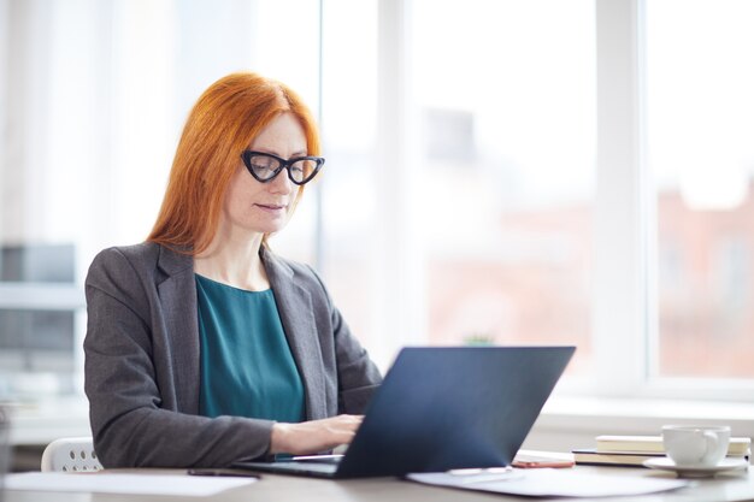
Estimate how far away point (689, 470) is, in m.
2.337
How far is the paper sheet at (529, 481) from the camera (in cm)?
222.6
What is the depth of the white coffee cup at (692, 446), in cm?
232.5
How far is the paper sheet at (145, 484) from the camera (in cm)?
217.5
